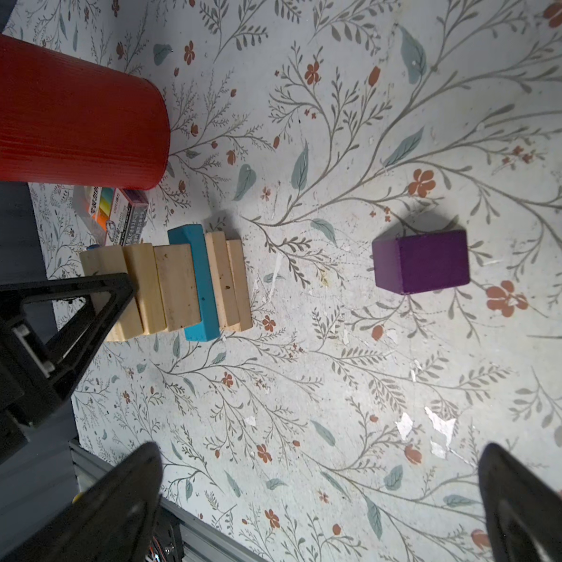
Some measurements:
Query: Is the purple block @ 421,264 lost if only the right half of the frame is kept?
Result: no
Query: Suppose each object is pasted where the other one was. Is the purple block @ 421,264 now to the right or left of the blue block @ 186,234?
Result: left
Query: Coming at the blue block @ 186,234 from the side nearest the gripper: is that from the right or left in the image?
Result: right
